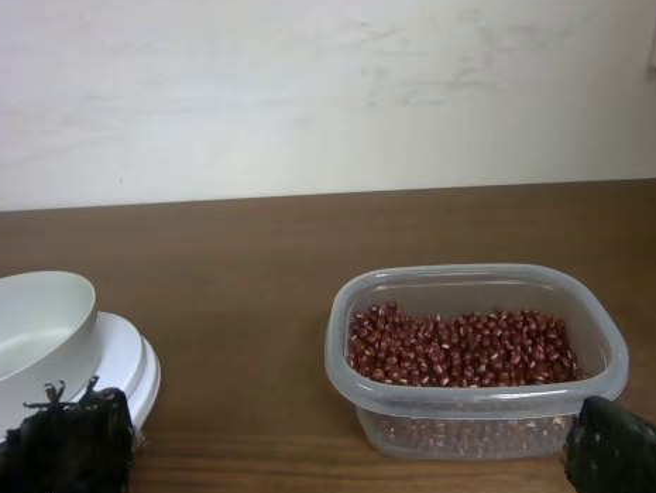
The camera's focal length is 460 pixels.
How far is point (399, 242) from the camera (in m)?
0.505
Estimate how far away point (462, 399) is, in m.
0.218
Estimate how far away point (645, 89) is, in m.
0.553
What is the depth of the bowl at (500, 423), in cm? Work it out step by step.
Real size ≈ 15.7 cm
Opposite edges: (325, 362), (628, 362)
Size in the image = 628 - 325 = 303 px
Distance from the camera = focal length × real size / size in the image = 460 × 15.7 / 303 = 23.8 cm
